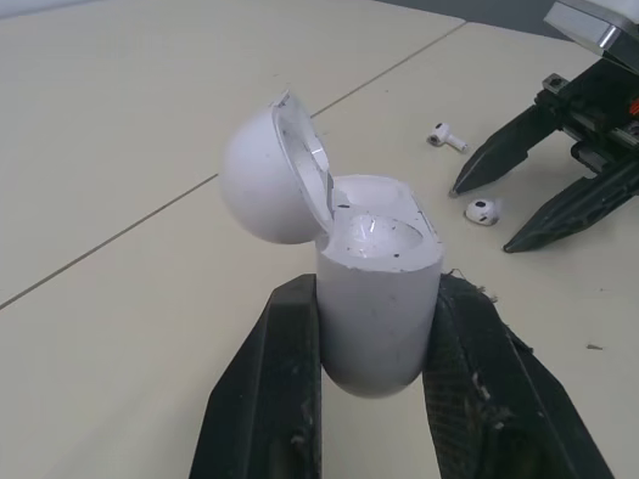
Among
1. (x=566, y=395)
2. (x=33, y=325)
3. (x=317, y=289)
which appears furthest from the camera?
(x=33, y=325)

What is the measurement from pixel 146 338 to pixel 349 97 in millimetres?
281

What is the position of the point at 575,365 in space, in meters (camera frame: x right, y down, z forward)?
(0.108, 0.053, 0.198)

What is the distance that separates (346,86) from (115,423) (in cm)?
34.1

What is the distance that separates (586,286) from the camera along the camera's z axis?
23.5 centimetres

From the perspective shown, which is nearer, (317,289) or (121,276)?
(317,289)

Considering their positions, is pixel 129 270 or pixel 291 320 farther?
pixel 129 270

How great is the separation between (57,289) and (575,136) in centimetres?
28.0

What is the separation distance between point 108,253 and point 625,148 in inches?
10.42

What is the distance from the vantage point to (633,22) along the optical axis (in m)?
0.184

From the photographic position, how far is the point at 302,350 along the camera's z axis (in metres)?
0.068

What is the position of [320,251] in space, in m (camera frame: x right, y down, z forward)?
(0.000, 0.002, 0.076)

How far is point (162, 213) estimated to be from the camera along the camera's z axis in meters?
0.266

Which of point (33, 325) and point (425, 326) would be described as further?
point (33, 325)

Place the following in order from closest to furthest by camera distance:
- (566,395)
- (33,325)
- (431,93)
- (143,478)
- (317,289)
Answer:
(566,395) → (317,289) → (143,478) → (33,325) → (431,93)

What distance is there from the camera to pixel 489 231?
0.266 m

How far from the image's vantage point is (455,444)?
0.067 m

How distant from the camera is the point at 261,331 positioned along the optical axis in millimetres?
73

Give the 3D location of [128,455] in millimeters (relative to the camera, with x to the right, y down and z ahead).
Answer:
(-64, 73, 160)

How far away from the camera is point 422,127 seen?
0.368 meters

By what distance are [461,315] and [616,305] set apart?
0.643ft

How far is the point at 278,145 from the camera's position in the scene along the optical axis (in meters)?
0.070

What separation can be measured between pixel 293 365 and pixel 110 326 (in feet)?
0.533
